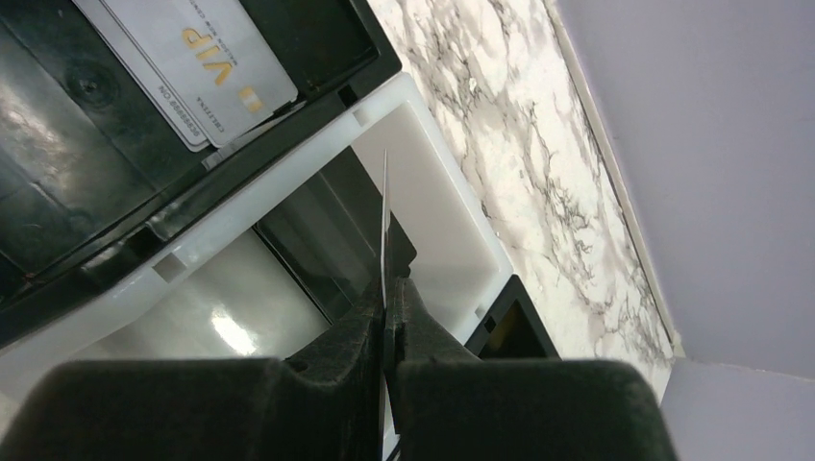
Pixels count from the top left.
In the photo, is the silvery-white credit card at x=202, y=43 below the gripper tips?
No.
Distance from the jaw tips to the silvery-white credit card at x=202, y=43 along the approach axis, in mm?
110 mm.
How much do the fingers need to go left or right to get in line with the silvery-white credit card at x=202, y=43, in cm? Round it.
Left 9 cm.
